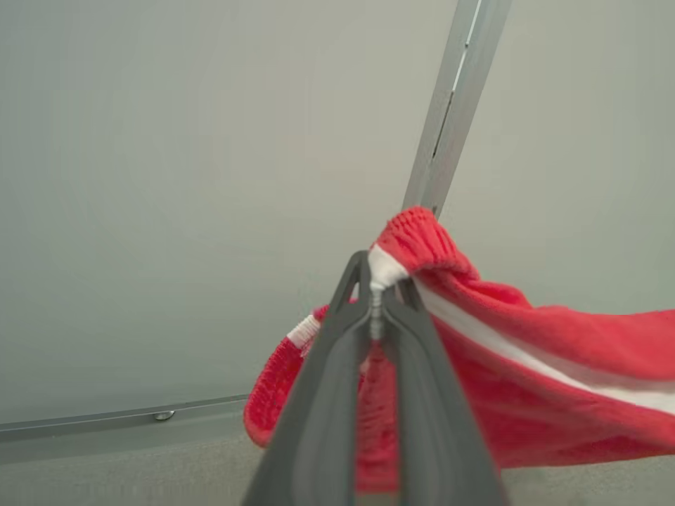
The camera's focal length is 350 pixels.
Q: Say which is nearer to the lens: the surface at column 197, row 118 or the surface at column 126, row 252.
A: the surface at column 197, row 118
Q: Tell me how far into the scene the metal post located at column 454, row 106 sits, measured from the camera. (in mm)
A: 472 mm
Q: Please tell me the depth of the surface at column 567, row 129 as seen from the camera. (in mm)
A: 524 mm
Q: depth of the surface at column 256, row 63
(in mm)
A: 390 mm
